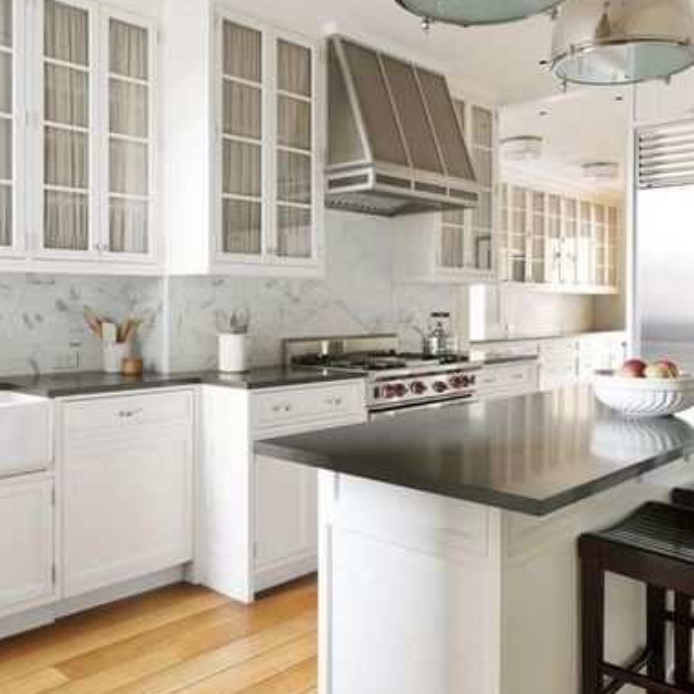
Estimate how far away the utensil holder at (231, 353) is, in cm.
363.5
